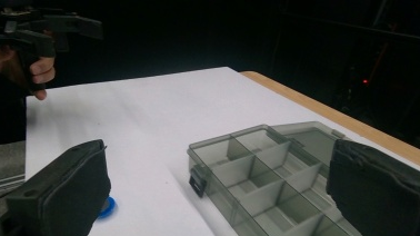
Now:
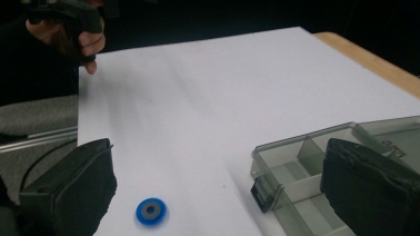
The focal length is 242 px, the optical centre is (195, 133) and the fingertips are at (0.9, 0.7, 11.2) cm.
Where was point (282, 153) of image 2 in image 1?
[213, 151]
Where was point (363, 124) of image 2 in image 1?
[274, 127]
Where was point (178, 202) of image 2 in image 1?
[126, 197]
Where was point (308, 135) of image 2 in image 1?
[231, 135]
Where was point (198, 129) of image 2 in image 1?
[143, 142]
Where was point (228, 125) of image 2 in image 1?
[169, 137]
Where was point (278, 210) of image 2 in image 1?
[213, 195]
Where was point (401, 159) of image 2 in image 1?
[303, 149]
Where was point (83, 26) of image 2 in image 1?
[38, 51]
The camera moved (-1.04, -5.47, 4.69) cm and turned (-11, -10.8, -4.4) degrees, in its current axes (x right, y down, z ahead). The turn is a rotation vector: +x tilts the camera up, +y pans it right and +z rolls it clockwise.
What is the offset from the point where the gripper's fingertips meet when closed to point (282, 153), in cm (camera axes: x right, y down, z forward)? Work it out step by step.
Match in image 1: (213, 151)
Lens distortion: small
With the camera's turn undone = (213, 151) rotated by (11, 10.8, 4.4) degrees = (261, 107)
Disparity in y = 107 - 153 = -46 px
Pixels from centre = 107 - 133 = -26 px
Depth = (focal length * move down - pixels from centre * move ahead) / disparity = (242 * (-5.47) - (-26) * 4.69) / (-46) = (-1323.74 - (-121.94)) / (-46) = -1201.8 / (-46) = 26.1 cm
Right of the camera = (x - centre x) * depth / focal length = (282 - 195) * 26.1 / 242 = 9.4 cm
Down from the camera = (y - centre y) * depth / focal length = (153 - 133) * 26.1 / 242 = 2.2 cm
Offset = (right, down, depth) - fingertips = (9.4, 2.2, 26.1) - (0.9, 0.7, 11.2) = (8.5, 1.5, 14.9) cm
Between the fingers? no
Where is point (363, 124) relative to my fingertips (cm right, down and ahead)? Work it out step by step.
Match in image 1: (274, 127)
Lens distortion: small
With the camera's turn undone = (274, 127) rotated by (11, 10.8, 4.4) degrees = (333, 86)
Disparity in y = 86 - 124 = -38 px
Pixels from centre = 86 - 133 = -47 px
Depth = (focal length * move down - pixels from centre * move ahead) / disparity = (242 * (-5.47) - (-47) * 4.69) / (-38) = (-1323.74 - (-220.43)) / (-38) = -1103.31 / (-38) = 29.0 cm
Right of the camera ~ 20.4 cm
Down from the camera ~ -1.1 cm
Offset = (right, down, depth) - fingertips = (20.4, -1.1, 29.0) - (0.9, 0.7, 11.2) = (19.5, -1.8, 17.8) cm
Between the fingers? no
